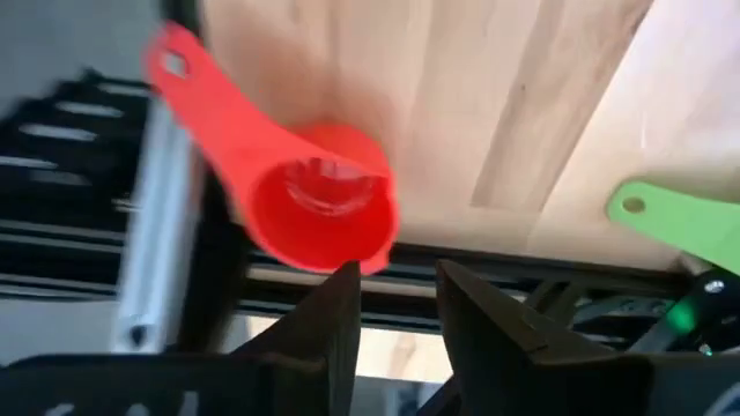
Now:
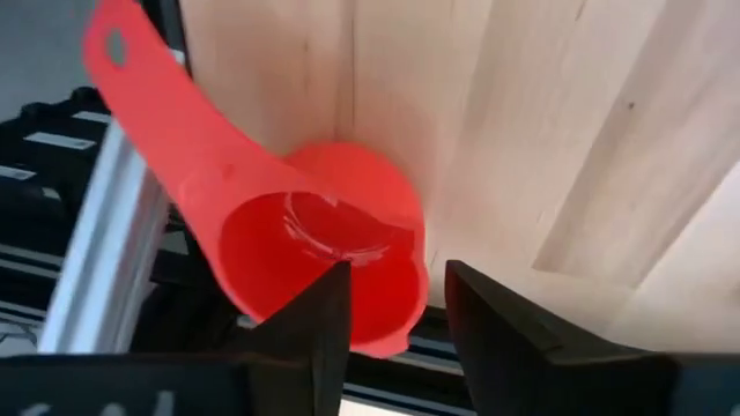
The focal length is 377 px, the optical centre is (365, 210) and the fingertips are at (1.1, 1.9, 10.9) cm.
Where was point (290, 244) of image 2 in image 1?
[294, 202]
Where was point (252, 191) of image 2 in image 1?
[275, 159]
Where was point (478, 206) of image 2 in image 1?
[428, 161]
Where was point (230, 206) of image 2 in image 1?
[263, 169]
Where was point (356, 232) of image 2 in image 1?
[345, 188]
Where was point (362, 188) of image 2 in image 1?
[349, 153]
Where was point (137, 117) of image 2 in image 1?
[196, 116]
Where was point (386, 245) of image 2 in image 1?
[367, 195]
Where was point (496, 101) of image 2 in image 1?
[437, 87]
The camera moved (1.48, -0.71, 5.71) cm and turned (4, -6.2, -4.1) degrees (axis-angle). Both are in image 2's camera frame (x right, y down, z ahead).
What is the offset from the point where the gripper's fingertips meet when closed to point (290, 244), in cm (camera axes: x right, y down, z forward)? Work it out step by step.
In image 1: (294, 202)
Lens distortion: small
Corrected for the turn = (294, 202) rotated by (-4, 6.2, 4.1) degrees = (335, 225)
Shift in x = 335 - 290 = 45 px
Pixels from centre = 335 - 365 = -30 px
Depth = (focal length * move right - pixels from centre * move ahead) / shift = (377 * 1.48 - (-30) * 5.71) / 45 = (557.96 - (-171.3)) / 45 = 729.26 / 45 = 16.2 cm
Right of the camera = (x - centre x) * depth / focal length = (290 - 365) * 16.2 / 377 = -3.2 cm
Down from the camera = (y - centre y) * depth / focal length = (244 - 210) * 16.2 / 377 = 1.5 cm
From the fingertips = (right, down, depth) - fingertips = (-3.2, 1.5, 16.2) - (1.1, 1.9, 10.9) = (-4.3, -0.4, 5.3) cm
Between the fingers? no
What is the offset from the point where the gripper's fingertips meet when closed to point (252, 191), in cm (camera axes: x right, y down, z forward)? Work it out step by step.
In image 1: (275, 159)
Lens distortion: small
Corrected for the turn = (275, 159) rotated by (-4, 6.2, 4.1) degrees = (320, 182)
Shift in x = 320 - 252 = 68 px
Pixels from centre = 320 - 365 = -45 px
Depth = (focal length * move right - pixels from centre * move ahead) / shift = (377 * 1.48 - (-45) * 5.71) / 68 = (557.96 - (-256.95)) / 68 = 814.91 / 68 = 12.0 cm
Right of the camera = (x - centre x) * depth / focal length = (252 - 365) * 12.0 / 377 = -3.6 cm
Down from the camera = (y - centre y) * depth / focal length = (191 - 210) * 12.0 / 377 = -0.6 cm
From the fingertips = (right, down, depth) - fingertips = (-3.6, -0.6, 12.0) - (1.1, 1.9, 10.9) = (-4.7, -2.5, 1.1) cm
Between the fingers? no
